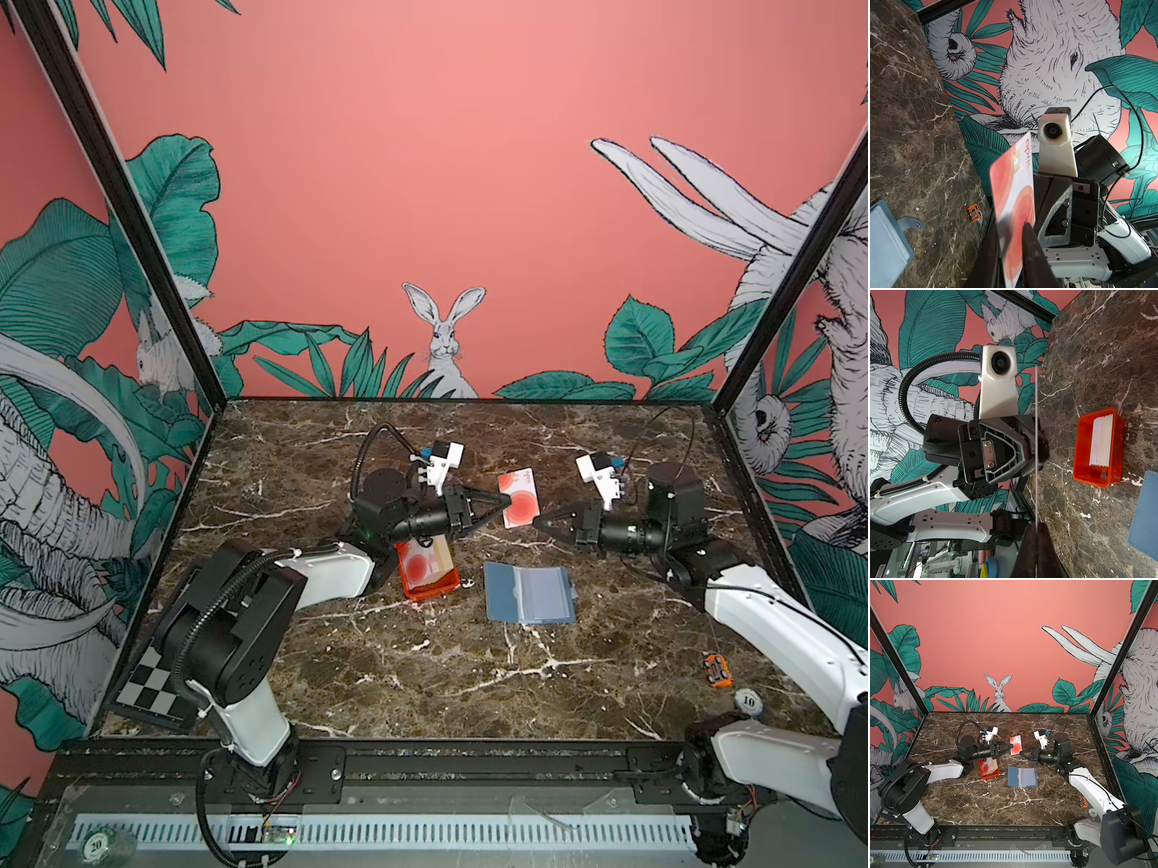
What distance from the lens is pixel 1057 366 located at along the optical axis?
0.580 meters

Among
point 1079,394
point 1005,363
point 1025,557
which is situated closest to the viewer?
point 1025,557

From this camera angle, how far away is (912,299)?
632mm

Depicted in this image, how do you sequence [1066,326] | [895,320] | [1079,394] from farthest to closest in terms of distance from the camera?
[895,320], [1066,326], [1079,394]

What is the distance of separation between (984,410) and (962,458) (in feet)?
0.192

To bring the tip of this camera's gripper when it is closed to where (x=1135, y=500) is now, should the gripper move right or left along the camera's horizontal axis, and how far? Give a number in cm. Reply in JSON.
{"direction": "right", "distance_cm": 18.6}

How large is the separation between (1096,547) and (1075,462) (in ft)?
0.513

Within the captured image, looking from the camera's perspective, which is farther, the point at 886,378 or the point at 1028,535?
the point at 886,378

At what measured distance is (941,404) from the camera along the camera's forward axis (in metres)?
0.701

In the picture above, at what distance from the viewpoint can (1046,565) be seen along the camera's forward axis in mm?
59

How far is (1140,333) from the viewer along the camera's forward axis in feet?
0.931

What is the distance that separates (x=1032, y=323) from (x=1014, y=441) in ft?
2.539

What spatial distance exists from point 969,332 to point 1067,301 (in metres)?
0.402

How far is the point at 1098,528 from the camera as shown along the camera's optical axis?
0.289 metres

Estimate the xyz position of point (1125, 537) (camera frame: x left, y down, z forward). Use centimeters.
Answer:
(-18.4, 16.0, 23.8)

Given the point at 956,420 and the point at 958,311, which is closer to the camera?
the point at 956,420

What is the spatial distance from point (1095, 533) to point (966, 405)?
0.625m

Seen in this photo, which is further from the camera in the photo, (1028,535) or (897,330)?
(897,330)

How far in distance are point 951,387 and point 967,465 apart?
22.82 inches

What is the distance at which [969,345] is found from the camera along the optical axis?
2.285 ft

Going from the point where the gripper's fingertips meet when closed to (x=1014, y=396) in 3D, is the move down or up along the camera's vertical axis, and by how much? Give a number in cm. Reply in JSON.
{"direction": "up", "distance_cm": 9.7}

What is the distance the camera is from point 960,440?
0.191 metres

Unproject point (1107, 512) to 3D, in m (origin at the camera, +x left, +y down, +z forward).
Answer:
(-0.177, 0.139, 0.279)

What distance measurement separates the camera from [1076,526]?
1.133ft

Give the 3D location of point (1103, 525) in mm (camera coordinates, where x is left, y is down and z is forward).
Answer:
(-170, 162, 282)

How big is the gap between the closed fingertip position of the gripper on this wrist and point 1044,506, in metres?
0.438

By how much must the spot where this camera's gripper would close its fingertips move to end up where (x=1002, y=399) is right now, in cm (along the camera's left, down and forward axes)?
(2.4, -9.2, 11.3)
